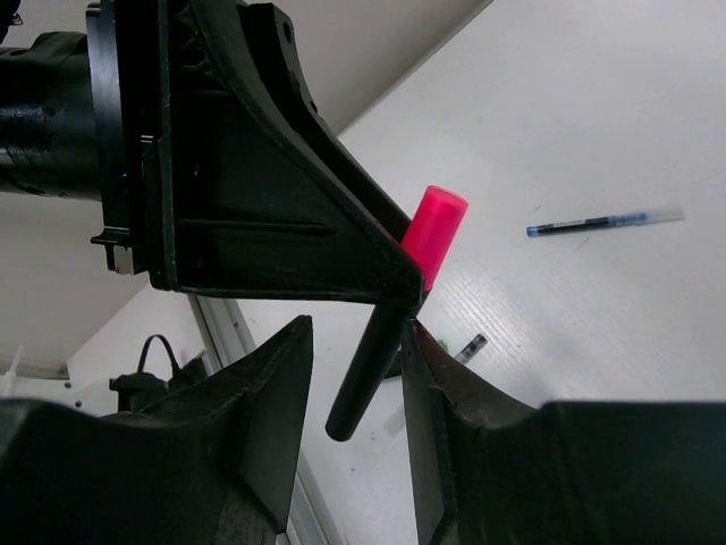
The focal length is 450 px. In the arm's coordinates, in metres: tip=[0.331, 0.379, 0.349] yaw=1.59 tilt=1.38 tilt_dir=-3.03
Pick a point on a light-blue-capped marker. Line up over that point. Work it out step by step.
Light-blue-capped marker: at (661, 215)
Spot straight below the gripper: (374, 339)
Offset right in the image ≈ 0.158 m
Offset up in the image ≈ 0.194 m
Image right, in the arm's axes = (cos(yaw), sin(yaw)) = (cos(1.59), sin(1.59)) = (-0.019, 1.000)
Image up, in the arm's axes = (-sin(yaw), cos(yaw)) = (-1.000, -0.019)
Move = offset right × image right + offset up × image up = 0.158 × (-0.019, 1.000) + 0.194 × (-1.000, -0.019) = (-0.197, 0.154) m
New position = tip + move = (0.331, 0.379) + (-0.197, 0.154) = (0.134, 0.533) m
Length of the move = √((-0.197)² + 0.154²) = 0.250 m
Lined up to begin with (within 0.02 m)? 0.250 ≥ 0.02, so no
